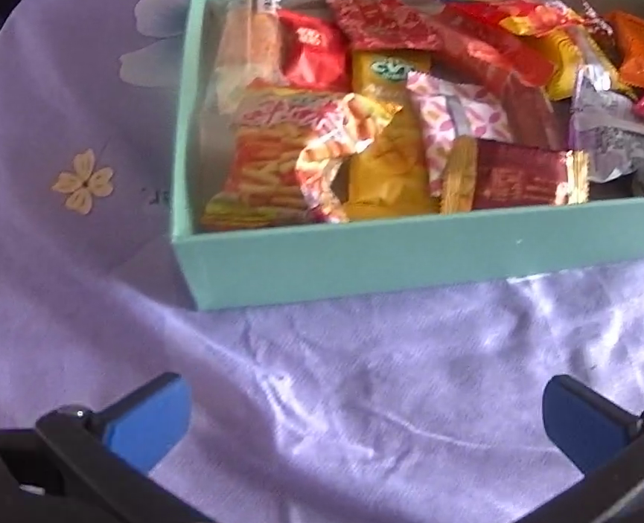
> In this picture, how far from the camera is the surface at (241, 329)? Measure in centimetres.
24.5 centimetres, roughly.
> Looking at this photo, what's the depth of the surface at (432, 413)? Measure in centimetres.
Depth: 22.7 centimetres.
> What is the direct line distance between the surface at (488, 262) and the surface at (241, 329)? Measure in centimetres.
Straight line: 11.6 centimetres.
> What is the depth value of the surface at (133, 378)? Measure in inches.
The camera is 9.1 inches from the surface at (133, 378).
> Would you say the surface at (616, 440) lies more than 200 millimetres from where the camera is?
no
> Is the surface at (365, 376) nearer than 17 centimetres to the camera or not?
no
